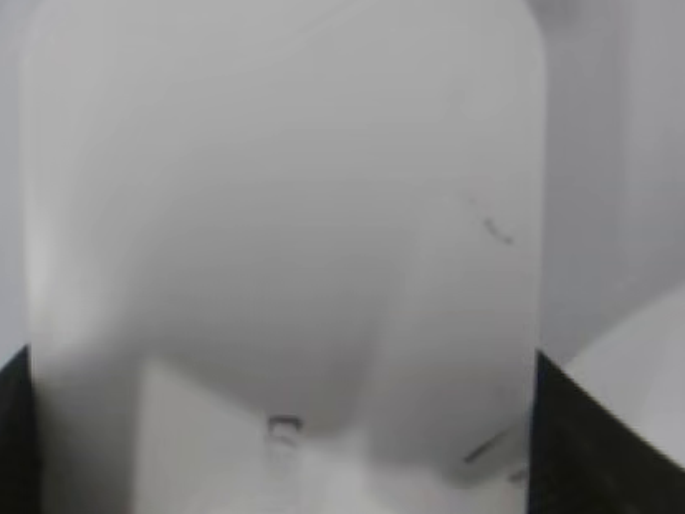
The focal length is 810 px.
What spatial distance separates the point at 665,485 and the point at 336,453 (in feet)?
0.12

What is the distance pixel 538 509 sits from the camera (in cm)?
9.9

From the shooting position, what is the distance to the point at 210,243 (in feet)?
0.31

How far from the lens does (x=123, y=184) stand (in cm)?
9.4

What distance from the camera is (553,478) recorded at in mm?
95

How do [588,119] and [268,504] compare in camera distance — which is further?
[588,119]

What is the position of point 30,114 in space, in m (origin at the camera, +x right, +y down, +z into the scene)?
(-0.036, -0.017, 0.092)

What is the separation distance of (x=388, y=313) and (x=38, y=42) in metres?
0.05

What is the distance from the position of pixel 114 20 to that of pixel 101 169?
0.02 meters

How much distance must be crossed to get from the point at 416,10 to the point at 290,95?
1.7cm

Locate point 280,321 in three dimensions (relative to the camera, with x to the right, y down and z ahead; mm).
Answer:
(-7, 8, 97)

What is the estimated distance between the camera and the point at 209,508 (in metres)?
0.10

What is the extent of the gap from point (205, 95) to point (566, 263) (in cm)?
7.2

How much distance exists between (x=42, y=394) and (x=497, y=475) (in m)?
0.06

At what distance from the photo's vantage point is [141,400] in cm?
9.8

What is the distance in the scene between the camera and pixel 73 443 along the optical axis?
9.9 cm

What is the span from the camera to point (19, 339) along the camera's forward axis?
0.15 m

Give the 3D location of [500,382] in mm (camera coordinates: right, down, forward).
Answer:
(19, 15, 100)

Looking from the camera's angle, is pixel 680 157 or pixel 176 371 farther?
pixel 680 157

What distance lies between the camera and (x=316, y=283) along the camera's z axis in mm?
96

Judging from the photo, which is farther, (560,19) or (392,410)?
(560,19)
